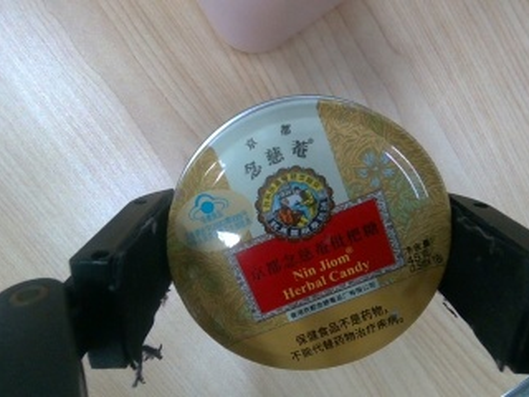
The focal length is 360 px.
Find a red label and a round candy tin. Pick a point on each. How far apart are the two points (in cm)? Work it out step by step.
Red label: at (290, 268), depth ≈ 8.2 cm
Round candy tin: at (309, 224), depth ≈ 8.0 cm
Offset across the image ≈ 1.1 cm
Depth offset = 8.2 - 8.0 = 0.2 cm
Distance = √(offset across the image² + depth offset²) = √(1.1² + 0.2²) = 1.1 cm
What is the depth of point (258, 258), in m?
0.081
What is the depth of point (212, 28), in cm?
18.6
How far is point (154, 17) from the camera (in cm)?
18.2
